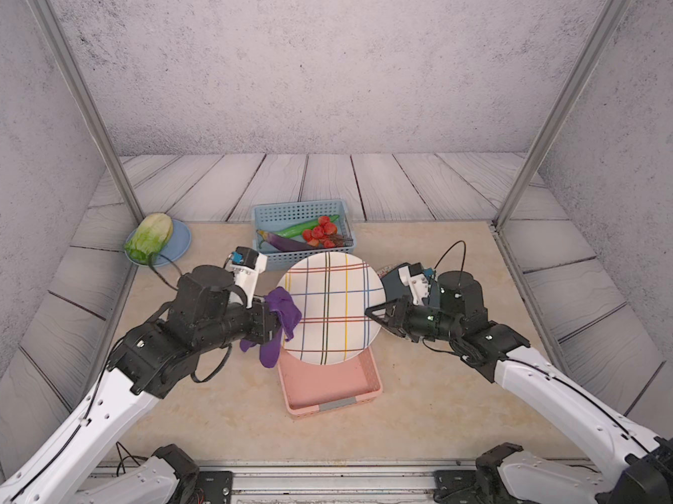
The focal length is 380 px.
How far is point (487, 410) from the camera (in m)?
0.85
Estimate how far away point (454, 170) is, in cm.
113.0
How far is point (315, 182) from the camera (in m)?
1.15
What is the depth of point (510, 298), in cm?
105.3
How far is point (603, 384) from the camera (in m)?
0.86
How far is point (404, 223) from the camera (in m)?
1.25
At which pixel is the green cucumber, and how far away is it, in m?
(292, 232), 1.184 m
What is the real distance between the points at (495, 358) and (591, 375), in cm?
54.9
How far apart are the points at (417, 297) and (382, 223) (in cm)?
56.7
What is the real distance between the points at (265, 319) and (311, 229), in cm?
62.0
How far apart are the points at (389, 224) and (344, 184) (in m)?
0.21
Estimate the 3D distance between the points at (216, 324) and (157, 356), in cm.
8.6
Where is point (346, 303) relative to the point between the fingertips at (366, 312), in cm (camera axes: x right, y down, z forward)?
-3.8, -1.5, 2.3
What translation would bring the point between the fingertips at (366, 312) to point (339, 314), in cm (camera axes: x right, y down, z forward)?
-5.4, 0.7, 1.7
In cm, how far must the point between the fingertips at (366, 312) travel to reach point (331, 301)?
8.0
